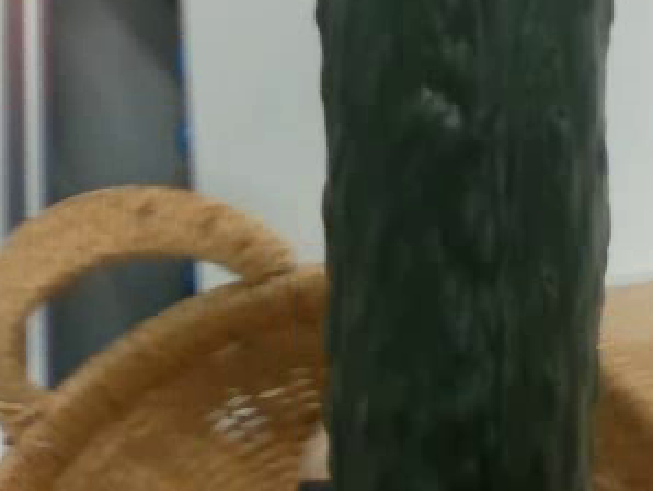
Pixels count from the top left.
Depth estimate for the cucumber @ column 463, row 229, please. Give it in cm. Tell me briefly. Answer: Looking through the camera, the cucumber @ column 463, row 229 is about 13.8 cm away.
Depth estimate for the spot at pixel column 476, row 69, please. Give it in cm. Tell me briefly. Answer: Looking through the camera, the spot at pixel column 476, row 69 is about 13.7 cm away.
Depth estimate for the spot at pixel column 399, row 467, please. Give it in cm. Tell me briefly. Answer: Looking through the camera, the spot at pixel column 399, row 467 is about 14.2 cm away.
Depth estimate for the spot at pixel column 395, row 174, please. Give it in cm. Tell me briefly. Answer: Looking through the camera, the spot at pixel column 395, row 174 is about 14.0 cm away.
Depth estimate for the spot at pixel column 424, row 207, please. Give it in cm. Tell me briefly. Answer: Looking through the camera, the spot at pixel column 424, row 207 is about 13.9 cm away.
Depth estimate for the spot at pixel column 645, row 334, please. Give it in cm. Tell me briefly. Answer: Looking through the camera, the spot at pixel column 645, row 334 is about 41.8 cm away.
